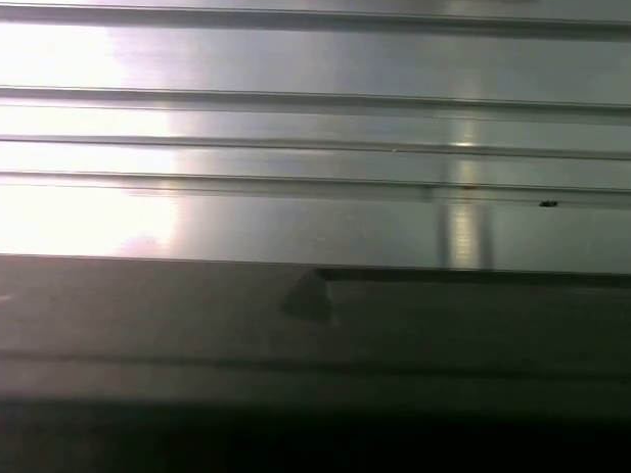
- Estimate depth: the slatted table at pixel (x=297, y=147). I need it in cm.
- Around 20.0 centimeters
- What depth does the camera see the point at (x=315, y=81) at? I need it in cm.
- Around 19.3 centimeters
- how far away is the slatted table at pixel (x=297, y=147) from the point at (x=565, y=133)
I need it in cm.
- Around 13.2 centimeters
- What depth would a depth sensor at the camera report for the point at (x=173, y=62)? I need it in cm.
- Around 19.3 centimeters
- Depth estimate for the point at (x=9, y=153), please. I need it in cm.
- Around 20.0 centimeters
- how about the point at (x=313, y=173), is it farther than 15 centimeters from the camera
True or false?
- True
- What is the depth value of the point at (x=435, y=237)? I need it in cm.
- Around 20.5 centimeters
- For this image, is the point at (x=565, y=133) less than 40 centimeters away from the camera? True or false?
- True
